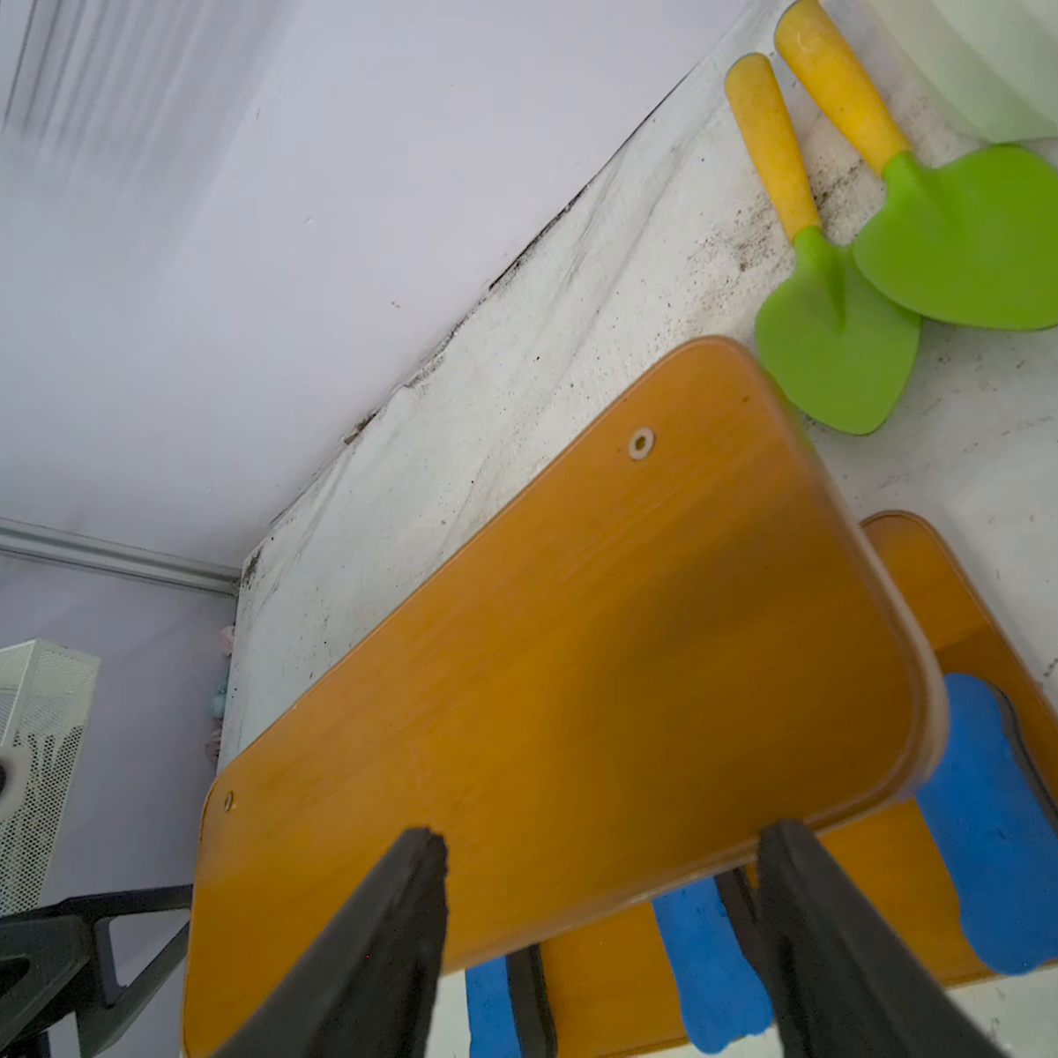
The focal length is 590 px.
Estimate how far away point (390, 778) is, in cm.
17.6
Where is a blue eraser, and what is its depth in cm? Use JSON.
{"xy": [1038, 901], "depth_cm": 15.2}
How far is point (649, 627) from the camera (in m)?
0.126
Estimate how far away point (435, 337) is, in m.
0.546
